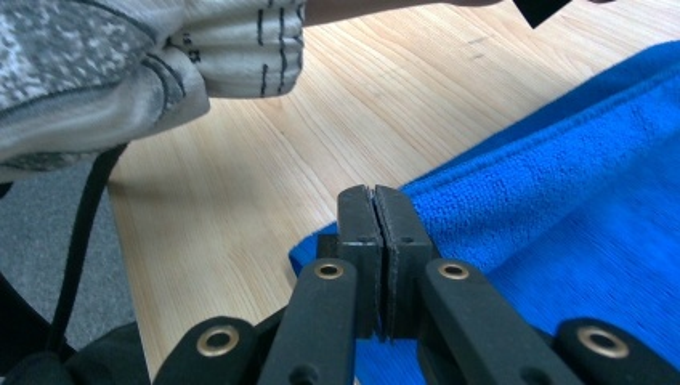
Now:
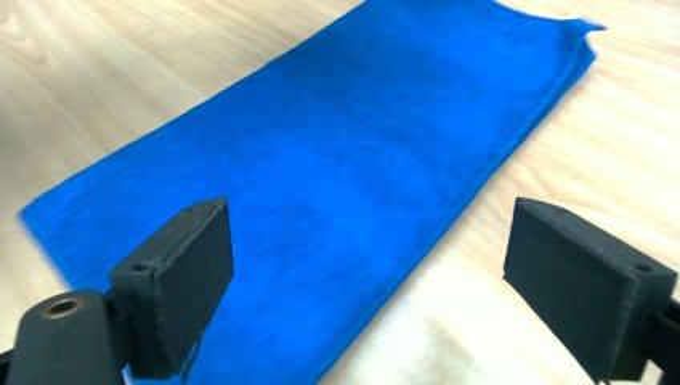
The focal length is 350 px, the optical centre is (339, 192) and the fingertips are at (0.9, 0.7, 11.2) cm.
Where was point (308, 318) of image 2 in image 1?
out of view
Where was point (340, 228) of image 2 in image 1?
out of view
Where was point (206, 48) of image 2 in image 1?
[434, 123]
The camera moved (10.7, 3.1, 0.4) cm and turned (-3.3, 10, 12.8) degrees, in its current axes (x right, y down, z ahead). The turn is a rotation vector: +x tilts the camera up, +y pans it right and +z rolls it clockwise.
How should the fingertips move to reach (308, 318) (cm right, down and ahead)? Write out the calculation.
Same point in image 1: out of view, so can't triangulate
Depth by eye ≈ 13.7 cm
Right of the camera = (x − centre x) × depth ÷ focal length = (308 − 339) × 13.7 ÷ 350 = -1.2 cm
Down from the camera = (y − centre y) × depth ÷ focal length = (318 − 192) × 13.7 ÷ 350 = 4.9 cm
From the fingertips = (right, down, depth) − fingertips = (-1.2, 4.9, 13.7) − (0.9, 0.7, 11.2) = (-2.1, 4.2, 2.5) cm
Between the fingers? no
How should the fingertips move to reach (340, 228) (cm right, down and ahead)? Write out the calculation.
Same point in image 1: out of view, so can't triangulate
Depth by eye ≈ 15.8 cm
Right of the camera = (x − centre x) × depth ÷ focal length = (340 − 339) × 15.8 ÷ 350 = 0.0 cm
Down from the camera = (y − centre y) × depth ÷ focal length = (228 − 192) × 15.8 ÷ 350 = 1.6 cm
From the fingertips = (right, down, depth) − fingertips = (0.0, 1.6, 15.8) − (0.9, 0.7, 11.2) = (-0.9, 0.9, 4.6) cm
Between the fingers? no
